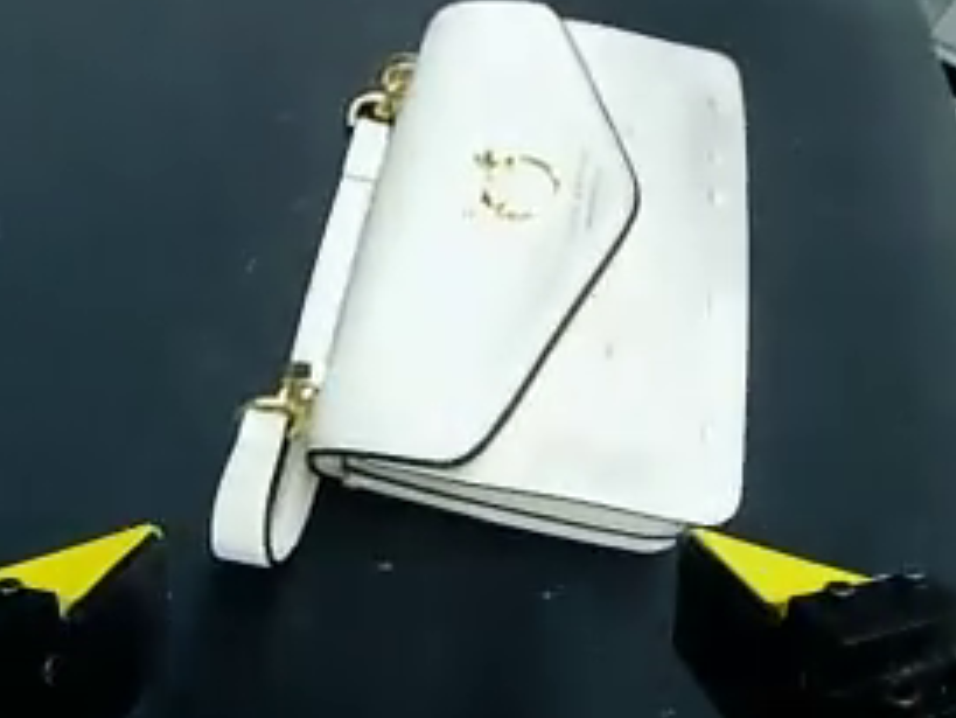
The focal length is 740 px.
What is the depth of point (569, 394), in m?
0.220
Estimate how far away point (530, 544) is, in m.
0.251
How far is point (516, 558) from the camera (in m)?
0.249
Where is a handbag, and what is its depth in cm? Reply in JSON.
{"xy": [548, 278], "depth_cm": 22.8}
